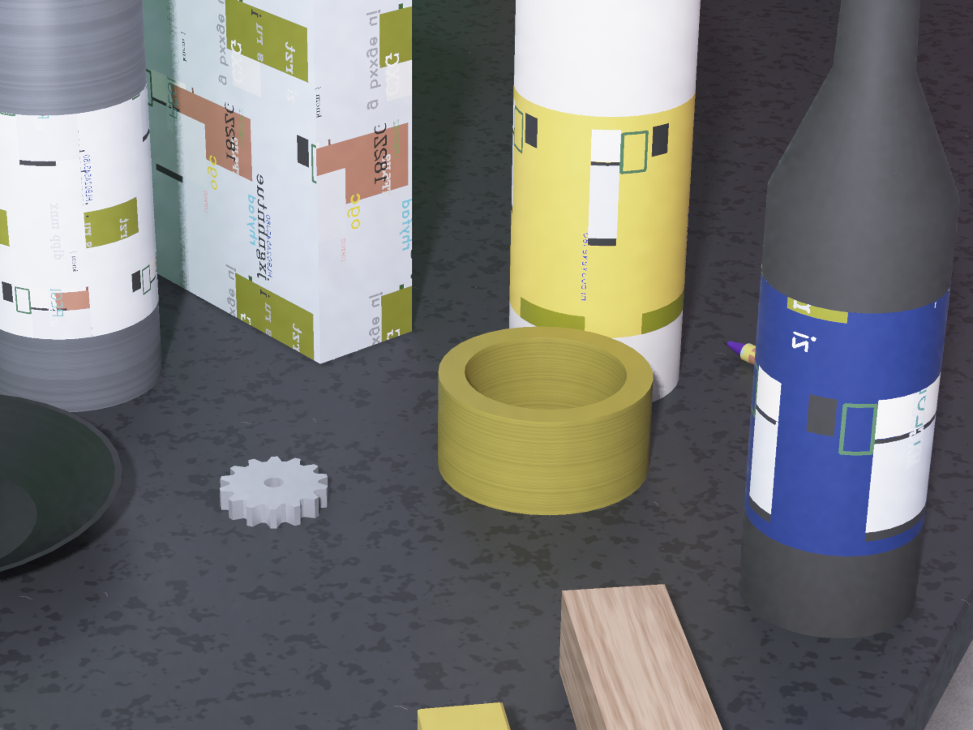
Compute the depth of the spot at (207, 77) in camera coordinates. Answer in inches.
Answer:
47.1
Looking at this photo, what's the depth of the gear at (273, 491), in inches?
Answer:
41.5
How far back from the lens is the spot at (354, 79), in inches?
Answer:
45.0
